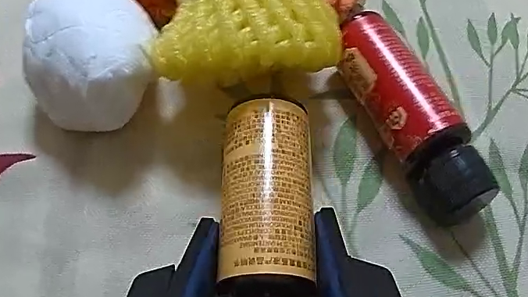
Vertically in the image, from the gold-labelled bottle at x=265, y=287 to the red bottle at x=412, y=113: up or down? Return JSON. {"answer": "up"}
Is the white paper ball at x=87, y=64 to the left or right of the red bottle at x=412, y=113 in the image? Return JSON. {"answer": "left"}
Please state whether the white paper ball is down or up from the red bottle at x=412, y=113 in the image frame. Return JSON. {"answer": "up"}
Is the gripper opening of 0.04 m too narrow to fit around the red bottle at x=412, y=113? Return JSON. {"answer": false}
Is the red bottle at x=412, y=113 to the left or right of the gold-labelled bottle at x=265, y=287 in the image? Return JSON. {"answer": "right"}
